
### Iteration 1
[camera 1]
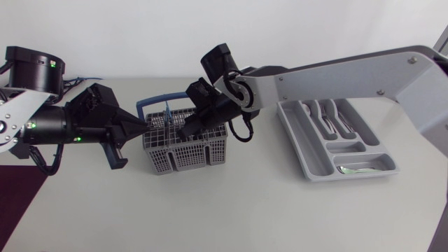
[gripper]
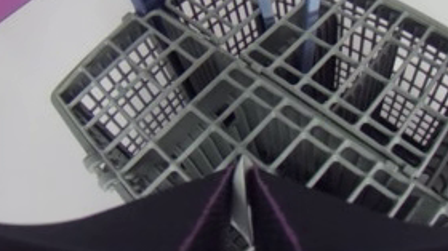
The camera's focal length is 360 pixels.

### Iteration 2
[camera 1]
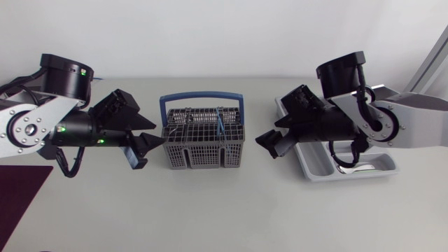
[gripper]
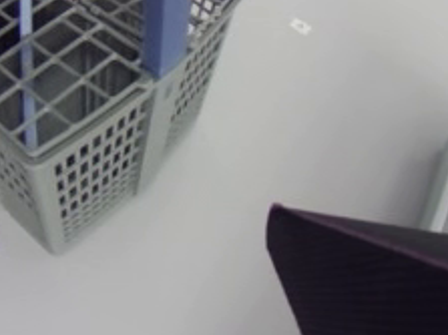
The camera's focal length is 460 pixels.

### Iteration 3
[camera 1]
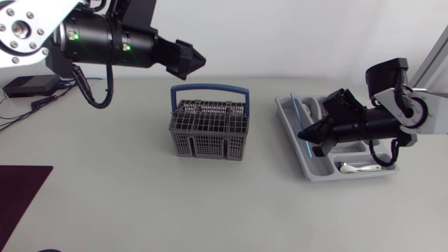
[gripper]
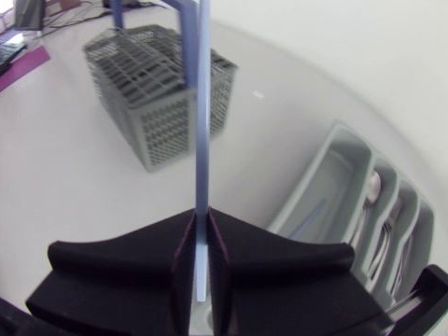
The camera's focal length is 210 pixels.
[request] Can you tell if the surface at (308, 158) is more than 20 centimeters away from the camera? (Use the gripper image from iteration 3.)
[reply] Yep
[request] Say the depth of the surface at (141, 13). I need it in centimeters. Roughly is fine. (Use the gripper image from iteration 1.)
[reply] 18 centimeters
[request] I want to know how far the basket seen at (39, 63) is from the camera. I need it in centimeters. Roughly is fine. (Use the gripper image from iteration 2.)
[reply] 18 centimeters
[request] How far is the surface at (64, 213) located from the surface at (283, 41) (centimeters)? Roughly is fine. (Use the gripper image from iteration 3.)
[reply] 69 centimeters
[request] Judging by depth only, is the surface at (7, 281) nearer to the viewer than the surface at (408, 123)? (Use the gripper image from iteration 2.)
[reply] Yep
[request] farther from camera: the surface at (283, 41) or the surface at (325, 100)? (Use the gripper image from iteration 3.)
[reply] The surface at (283, 41)
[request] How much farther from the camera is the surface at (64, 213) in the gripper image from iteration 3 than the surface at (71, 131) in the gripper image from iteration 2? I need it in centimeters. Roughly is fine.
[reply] 7 centimeters
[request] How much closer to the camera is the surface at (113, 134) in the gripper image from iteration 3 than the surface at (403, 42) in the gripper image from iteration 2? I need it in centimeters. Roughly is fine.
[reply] 13 centimeters
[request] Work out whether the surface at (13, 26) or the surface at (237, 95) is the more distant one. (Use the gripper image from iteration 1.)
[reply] The surface at (13, 26)
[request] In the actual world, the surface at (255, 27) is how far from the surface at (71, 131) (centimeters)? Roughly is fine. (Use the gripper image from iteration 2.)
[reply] 27 centimeters
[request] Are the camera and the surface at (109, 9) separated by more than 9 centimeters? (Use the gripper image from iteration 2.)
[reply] Yep
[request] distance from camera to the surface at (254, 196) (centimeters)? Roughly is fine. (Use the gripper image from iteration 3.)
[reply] 29 centimeters
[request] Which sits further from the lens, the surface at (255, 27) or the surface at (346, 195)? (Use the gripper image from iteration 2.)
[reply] The surface at (255, 27)
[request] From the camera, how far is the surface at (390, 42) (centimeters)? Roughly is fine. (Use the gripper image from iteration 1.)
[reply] 15 centimeters
